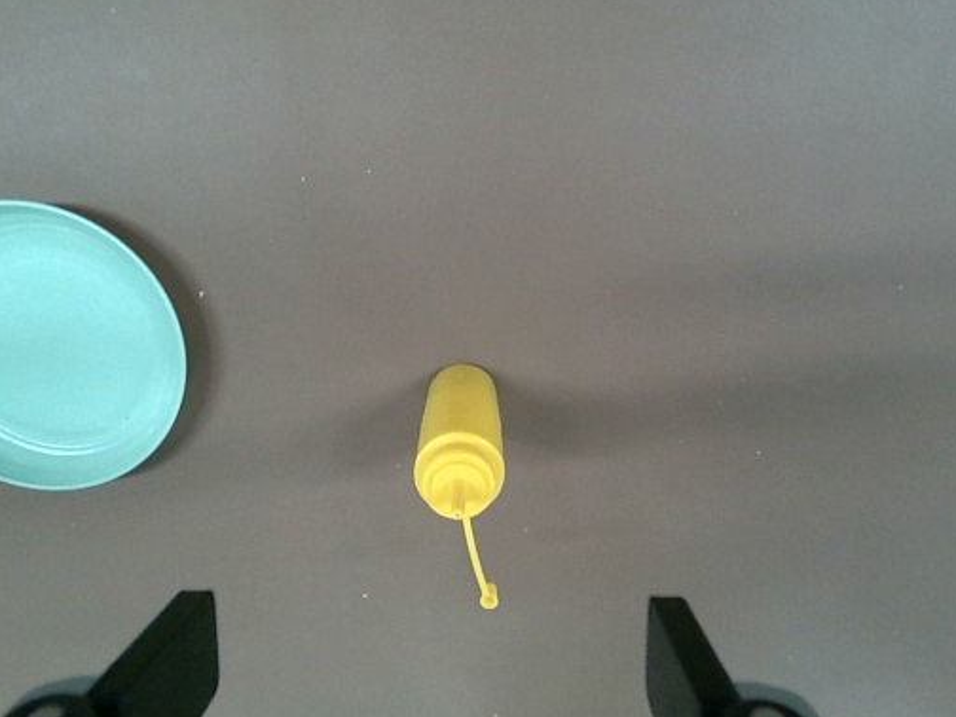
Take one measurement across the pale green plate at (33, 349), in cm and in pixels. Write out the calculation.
True size ~ 19.5 cm
Opposite edges: (32, 203), (32, 486)
Apparent size = 486 - 203 = 283 px
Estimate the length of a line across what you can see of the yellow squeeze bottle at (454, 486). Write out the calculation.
True size ~ 4.4 cm
Opposite edges: (416, 486), (501, 486)
Apparent size = 501 - 416 = 85 px
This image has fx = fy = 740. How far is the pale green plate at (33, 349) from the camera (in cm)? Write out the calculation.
Distance from the camera = focal length * true size / apparent size = 740 * 19.5 / 283 = 51.0 cm
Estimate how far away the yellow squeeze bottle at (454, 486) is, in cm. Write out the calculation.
Distance from the camera = focal length * true size / apparent size = 740 * 4.4 / 85 = 38.3 cm
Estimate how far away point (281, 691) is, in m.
0.583
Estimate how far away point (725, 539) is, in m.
0.549
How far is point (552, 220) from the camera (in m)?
0.485
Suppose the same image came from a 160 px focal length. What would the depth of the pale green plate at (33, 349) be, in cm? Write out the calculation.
Distance from the camera = focal length * true size / apparent size = 160 * 19.5 / 283 = 11.0 cm
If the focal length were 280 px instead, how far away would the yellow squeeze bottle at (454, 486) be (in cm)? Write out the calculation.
Distance from the camera = focal length * true size / apparent size = 280 * 4.4 / 85 = 14.5 cm
